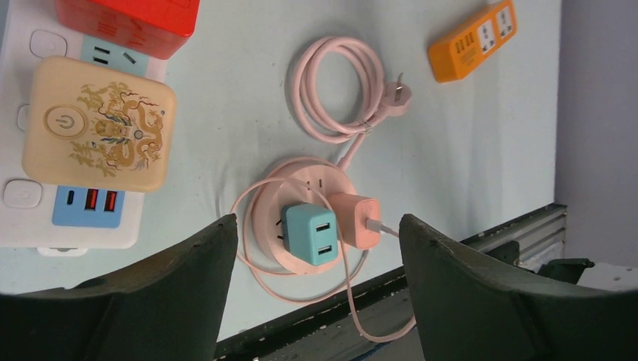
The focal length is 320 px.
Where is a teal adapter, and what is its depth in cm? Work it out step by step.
Position in the image: (308, 219)
Endpoints: (308, 203), (311, 264)
Size in the image = √((311 − 308)² + (264 − 203)²) = 61 px
Real size ≈ 4.6 cm
Depth = focal length × real size / size in the image = 320 × 4.6 / 61 = 24.1 cm
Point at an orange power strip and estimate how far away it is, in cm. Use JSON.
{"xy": [463, 48], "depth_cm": 38.5}
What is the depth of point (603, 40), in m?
0.574
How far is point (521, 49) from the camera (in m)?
0.517
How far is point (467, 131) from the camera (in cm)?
45.7
